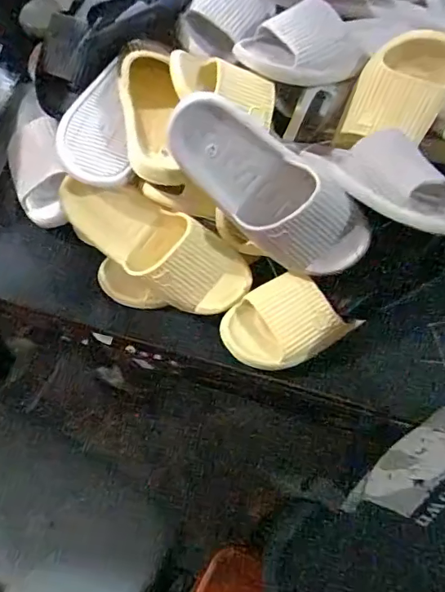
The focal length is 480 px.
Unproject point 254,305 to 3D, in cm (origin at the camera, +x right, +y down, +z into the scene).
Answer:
(4.1, 1.2, 62.9)

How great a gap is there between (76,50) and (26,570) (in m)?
0.816

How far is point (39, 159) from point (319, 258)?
15.59 inches

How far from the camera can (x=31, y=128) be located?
0.666 m

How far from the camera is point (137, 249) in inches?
23.91

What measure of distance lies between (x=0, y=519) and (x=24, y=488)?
6.0 cm

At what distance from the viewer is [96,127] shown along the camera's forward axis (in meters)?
0.600

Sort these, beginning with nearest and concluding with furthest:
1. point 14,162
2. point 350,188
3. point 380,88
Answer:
point 350,188 → point 380,88 → point 14,162

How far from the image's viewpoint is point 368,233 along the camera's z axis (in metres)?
0.577

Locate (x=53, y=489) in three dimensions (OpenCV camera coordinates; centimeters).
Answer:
(-29.2, 33.4, 83.4)

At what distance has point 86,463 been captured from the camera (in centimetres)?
84.4

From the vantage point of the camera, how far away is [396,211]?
516mm

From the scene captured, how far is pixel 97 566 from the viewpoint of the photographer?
83.5cm

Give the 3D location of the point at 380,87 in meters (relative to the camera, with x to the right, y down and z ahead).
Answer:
(0.194, -0.257, 0.598)

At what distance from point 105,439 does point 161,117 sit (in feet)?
1.785

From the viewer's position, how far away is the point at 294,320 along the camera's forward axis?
24.30 inches

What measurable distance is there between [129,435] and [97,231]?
403 millimetres

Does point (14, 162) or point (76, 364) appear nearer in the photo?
point (14, 162)

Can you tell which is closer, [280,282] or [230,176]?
[230,176]

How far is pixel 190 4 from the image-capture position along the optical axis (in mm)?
627

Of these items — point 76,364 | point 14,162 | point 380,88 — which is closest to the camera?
point 380,88

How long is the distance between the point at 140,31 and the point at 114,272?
1.024ft
